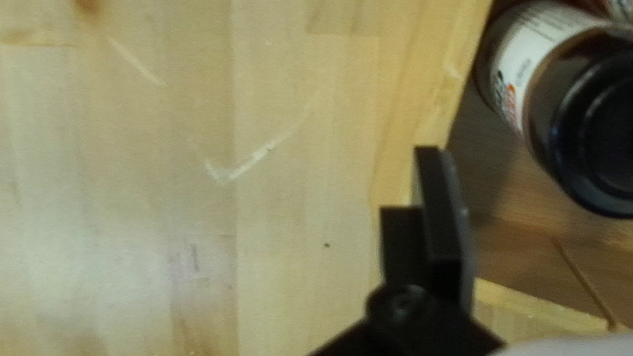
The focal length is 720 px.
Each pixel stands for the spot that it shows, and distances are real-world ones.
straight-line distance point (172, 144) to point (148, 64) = 3.3 centimetres
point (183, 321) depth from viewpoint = 31.8 centimetres
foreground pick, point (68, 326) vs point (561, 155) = point (561, 155)
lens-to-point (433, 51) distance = 23.2 centimetres
